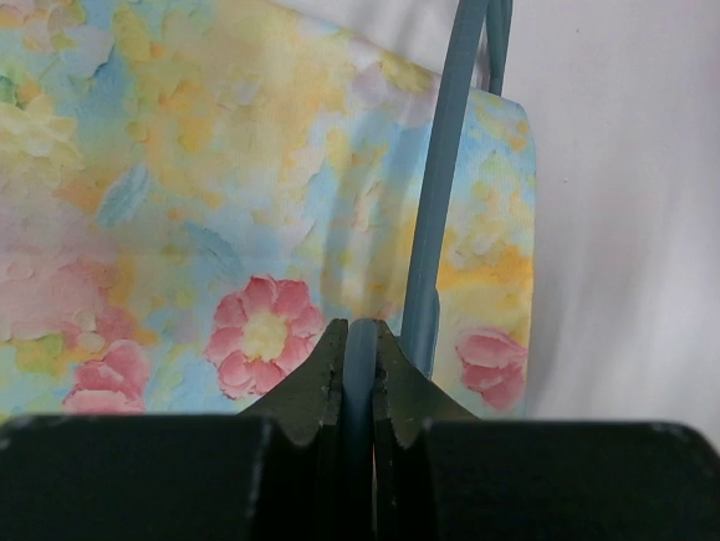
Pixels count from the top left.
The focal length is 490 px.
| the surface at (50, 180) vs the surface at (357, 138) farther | The surface at (357, 138). |
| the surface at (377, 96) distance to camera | 193 millimetres. |
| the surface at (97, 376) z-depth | 175 millimetres. |
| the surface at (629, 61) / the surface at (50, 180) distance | 296 millimetres. |
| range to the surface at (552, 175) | 269 millimetres. |
